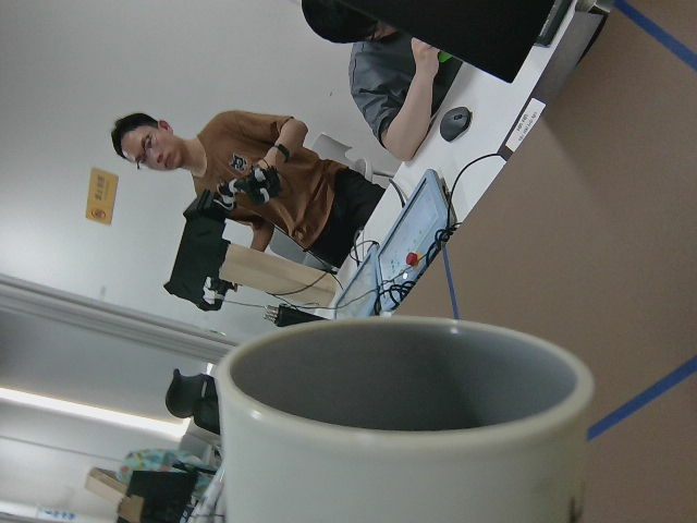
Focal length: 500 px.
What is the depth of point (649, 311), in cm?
42.7
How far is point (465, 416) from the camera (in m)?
0.149
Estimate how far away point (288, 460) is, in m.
0.090
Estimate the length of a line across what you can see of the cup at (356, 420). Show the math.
Real span ≈ 7.4 cm
Edge pixels: (221, 420), (585, 420)
Span in pixels = 585 - 221 = 364 px
